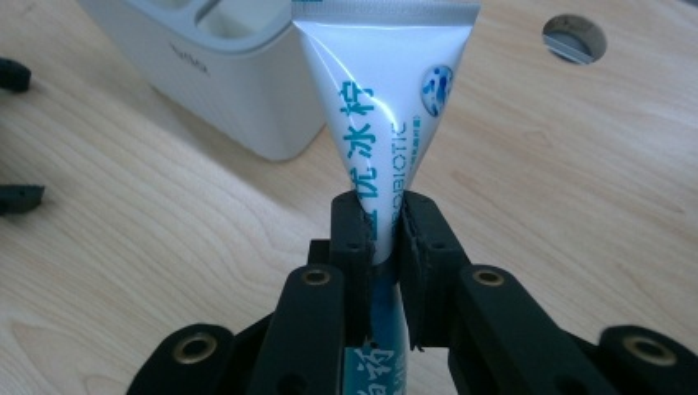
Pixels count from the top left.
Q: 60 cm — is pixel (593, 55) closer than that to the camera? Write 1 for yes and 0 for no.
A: 1
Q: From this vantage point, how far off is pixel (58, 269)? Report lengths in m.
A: 0.219 m
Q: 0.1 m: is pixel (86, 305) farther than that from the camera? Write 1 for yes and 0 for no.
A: 1
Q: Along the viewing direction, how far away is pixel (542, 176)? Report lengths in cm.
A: 24.2 cm
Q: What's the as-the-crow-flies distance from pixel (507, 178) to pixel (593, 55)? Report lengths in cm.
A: 13.5 cm
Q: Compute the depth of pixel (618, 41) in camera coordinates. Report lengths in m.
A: 0.281 m
